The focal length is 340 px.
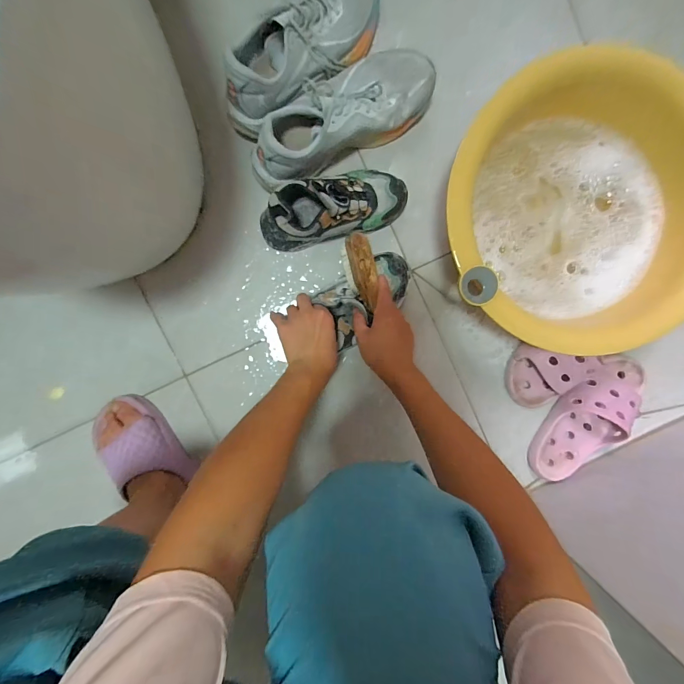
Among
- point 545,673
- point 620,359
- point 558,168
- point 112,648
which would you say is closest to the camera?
point 112,648

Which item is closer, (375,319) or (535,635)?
(535,635)

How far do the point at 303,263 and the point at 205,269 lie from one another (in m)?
0.15

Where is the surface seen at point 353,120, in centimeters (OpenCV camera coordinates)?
(1.5, -29.9, 46.4)

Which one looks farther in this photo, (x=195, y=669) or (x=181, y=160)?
(x=181, y=160)

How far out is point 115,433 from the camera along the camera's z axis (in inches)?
19.63

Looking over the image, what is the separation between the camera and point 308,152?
452mm

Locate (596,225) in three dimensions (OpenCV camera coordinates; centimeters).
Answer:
(37.0, -17.1, 50.1)

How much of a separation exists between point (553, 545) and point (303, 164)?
49.8cm

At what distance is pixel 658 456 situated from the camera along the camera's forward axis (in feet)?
1.78

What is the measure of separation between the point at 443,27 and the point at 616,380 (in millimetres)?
631

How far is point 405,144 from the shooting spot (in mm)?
555

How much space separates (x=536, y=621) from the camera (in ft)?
0.77

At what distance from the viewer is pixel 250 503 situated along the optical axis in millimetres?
265

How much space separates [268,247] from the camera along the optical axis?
1.787 feet

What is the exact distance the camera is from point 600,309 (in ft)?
1.65

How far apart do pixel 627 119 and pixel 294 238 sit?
1.534 feet

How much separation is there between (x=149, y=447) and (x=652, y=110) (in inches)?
31.32

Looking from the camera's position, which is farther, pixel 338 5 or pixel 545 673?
pixel 338 5

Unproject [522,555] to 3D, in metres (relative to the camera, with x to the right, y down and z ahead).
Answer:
(0.146, 0.173, 0.278)

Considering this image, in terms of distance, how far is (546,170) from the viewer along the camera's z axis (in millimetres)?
497

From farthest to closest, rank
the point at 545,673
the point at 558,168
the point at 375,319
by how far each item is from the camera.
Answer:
the point at 558,168
the point at 375,319
the point at 545,673

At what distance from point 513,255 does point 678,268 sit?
0.677 feet
